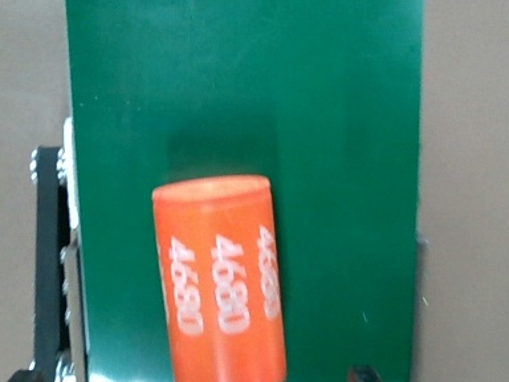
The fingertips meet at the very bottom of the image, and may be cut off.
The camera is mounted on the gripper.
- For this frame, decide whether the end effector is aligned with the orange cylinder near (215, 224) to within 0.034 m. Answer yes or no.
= No
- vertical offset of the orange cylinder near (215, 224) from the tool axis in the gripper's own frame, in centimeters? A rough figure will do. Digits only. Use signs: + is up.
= 4
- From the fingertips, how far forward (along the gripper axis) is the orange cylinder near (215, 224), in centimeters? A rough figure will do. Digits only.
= 3
